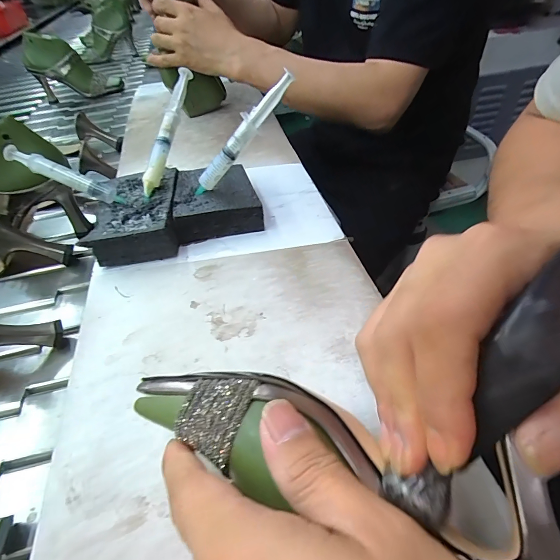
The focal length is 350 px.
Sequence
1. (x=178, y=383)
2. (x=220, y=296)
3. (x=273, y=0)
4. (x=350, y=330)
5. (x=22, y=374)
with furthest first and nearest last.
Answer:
(x=273, y=0)
(x=22, y=374)
(x=220, y=296)
(x=350, y=330)
(x=178, y=383)

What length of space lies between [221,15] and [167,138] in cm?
29.3

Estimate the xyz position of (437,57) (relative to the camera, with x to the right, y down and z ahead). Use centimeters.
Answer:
(24.4, -34.4, 53.9)

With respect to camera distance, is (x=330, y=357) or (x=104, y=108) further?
(x=104, y=108)

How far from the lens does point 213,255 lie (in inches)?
13.44

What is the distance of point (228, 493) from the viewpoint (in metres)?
0.123

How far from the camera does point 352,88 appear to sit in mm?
505

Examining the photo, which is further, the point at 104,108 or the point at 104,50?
the point at 104,50

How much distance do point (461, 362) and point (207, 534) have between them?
0.321 ft

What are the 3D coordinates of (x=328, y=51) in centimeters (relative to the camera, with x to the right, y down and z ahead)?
(8.8, -41.4, 63.1)

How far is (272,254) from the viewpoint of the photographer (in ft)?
1.102

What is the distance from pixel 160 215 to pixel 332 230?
0.171 metres

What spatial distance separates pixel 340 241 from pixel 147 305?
0.189 meters

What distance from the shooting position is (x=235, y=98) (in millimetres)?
656

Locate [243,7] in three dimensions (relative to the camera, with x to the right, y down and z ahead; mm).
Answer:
(-73, -543, 694)

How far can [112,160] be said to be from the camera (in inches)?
25.82

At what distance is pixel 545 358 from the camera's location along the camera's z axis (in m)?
0.108

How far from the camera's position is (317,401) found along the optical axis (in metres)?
0.163

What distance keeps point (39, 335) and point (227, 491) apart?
0.974ft

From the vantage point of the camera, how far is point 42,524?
195mm

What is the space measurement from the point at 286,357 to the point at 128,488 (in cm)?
12.5

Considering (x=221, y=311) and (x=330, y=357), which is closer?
(x=330, y=357)

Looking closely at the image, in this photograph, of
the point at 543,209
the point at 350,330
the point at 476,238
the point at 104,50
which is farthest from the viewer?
the point at 104,50
